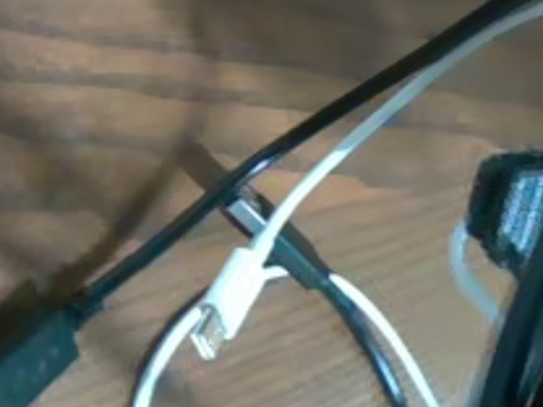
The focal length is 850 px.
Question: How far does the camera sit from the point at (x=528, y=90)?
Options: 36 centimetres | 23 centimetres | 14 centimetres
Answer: 36 centimetres

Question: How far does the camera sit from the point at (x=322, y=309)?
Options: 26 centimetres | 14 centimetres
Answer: 26 centimetres

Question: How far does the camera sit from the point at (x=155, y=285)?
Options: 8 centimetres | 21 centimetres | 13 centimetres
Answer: 21 centimetres

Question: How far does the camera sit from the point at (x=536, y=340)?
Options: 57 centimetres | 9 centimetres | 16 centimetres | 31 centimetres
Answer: 9 centimetres

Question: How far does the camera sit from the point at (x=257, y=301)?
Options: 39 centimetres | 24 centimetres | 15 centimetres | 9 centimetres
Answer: 24 centimetres

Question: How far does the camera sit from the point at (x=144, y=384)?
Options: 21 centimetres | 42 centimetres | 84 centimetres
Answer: 21 centimetres

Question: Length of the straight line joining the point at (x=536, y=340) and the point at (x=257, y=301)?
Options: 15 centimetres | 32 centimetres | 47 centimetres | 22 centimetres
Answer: 15 centimetres

